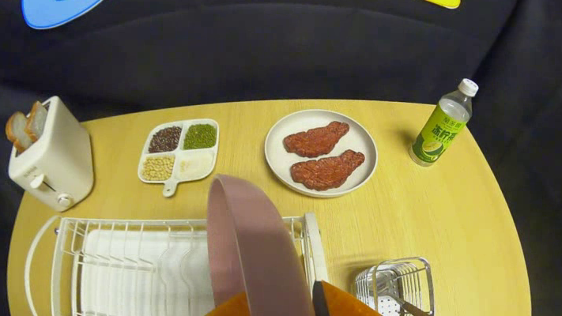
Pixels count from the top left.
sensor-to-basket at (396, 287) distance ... 297 millimetres
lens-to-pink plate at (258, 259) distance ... 99 millimetres
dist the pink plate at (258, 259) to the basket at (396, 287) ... 307 millimetres
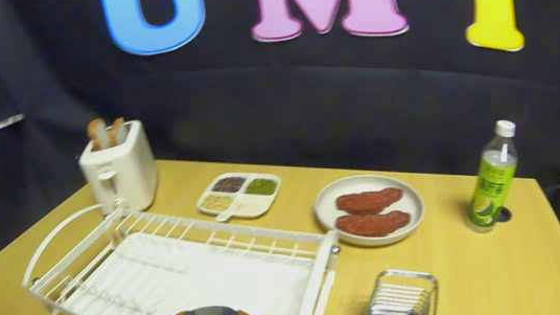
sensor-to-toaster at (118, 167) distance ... 614 millimetres
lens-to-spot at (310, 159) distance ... 899 millimetres
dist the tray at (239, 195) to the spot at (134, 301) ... 345 millimetres
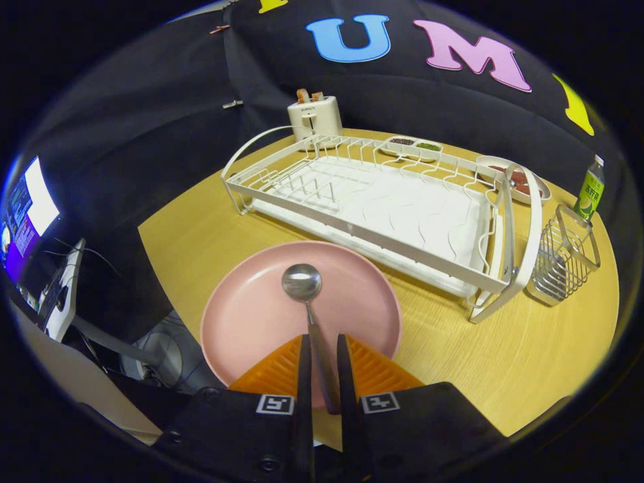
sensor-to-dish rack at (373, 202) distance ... 334 millimetres
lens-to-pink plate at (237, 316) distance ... 209 millimetres
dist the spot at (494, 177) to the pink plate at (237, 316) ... 417 millimetres
